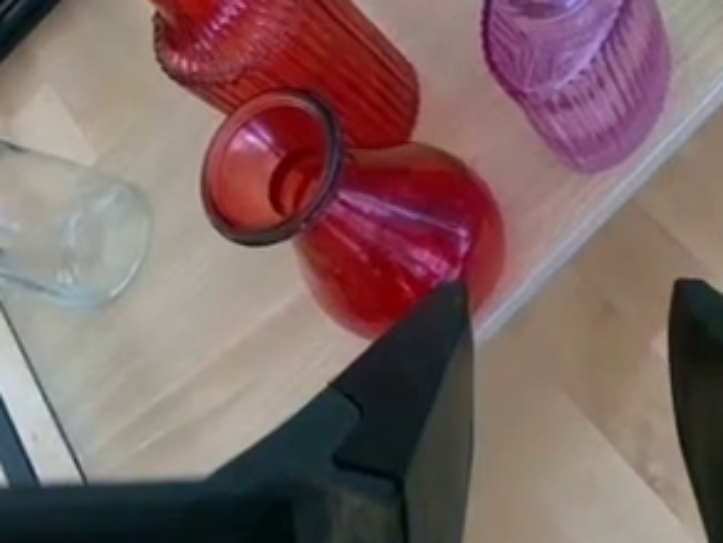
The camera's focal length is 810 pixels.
Let me check the distance from the red vase near (389, 216) to the wide round lip near (268, 236). (Unit: meters) Tell me briefly.
approx 0.043 m
What depth does the camera see the red vase near (389, 216) at? (Unit: meters) Tell me briefly.
Looks like 0.232 m.
How about the wide round lip near (268, 236), does it exceed 0.08 m across? Return a boolean.
false
Estimate depth: the wide round lip near (268, 236). (Unit: meters) Answer in a sentence.
I'd say 0.199 m.
